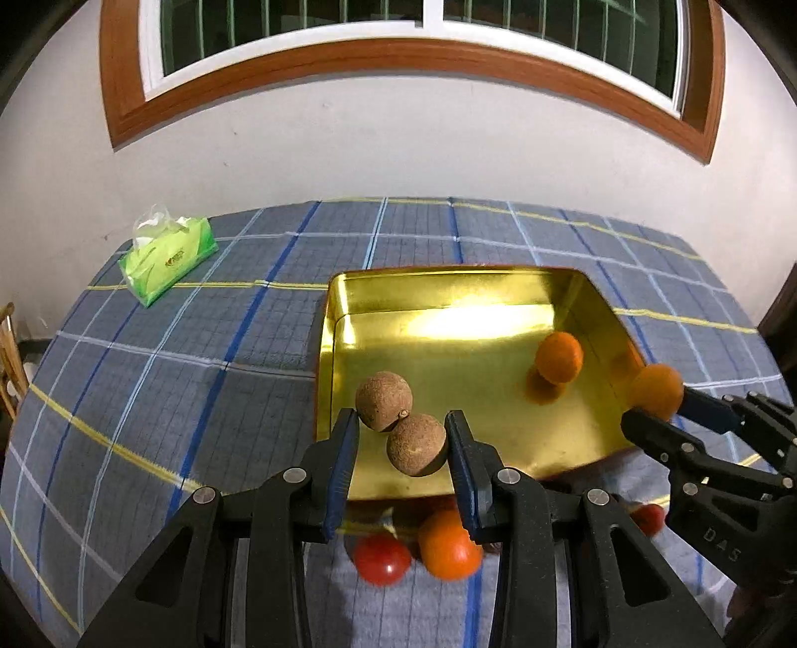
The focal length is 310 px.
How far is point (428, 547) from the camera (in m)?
0.125
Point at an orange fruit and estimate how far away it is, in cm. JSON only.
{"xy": [449, 546], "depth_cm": 12.2}
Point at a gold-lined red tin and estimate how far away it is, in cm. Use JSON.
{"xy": [447, 272], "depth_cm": 25.1}
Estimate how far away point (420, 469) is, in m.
0.101
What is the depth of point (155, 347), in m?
0.250
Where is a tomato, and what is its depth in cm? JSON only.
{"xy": [383, 558], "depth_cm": 12.7}
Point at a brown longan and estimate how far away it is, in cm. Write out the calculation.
Location: (415, 444)
Endpoints: (386, 445), (445, 445)
Size in pixels = 445 - 386 = 59 px
Actual size ≈ 2.1 cm
Depth = focal length · actual size / size in pixels = 310 · 2.1 / 59 = 11.0 cm
